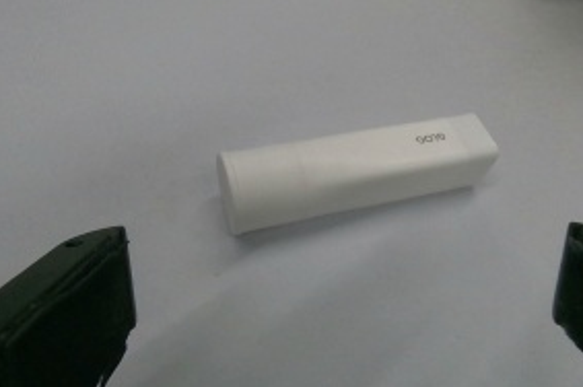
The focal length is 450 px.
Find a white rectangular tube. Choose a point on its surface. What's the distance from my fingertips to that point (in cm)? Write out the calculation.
Where the fingertips would meet: pixel (335, 243), depth: about 11.4 cm
White rectangular tube: pixel (357, 171), depth: about 13.6 cm
Ahead = object depth - fingertip depth = 13.6 - 11.4 = 2.2 cm
Right of the fingertips: about 0.9 cm
Down from the fingertips: about -2.0 cm
Total distance = sqrt(ahead^2 + right^2 + down^2) = sqrt(2.2^2 + 0.9^2 + (-2.0)^2) = 3.1 cm
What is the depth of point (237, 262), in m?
0.138
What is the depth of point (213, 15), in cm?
20.0
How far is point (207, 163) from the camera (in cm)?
15.7
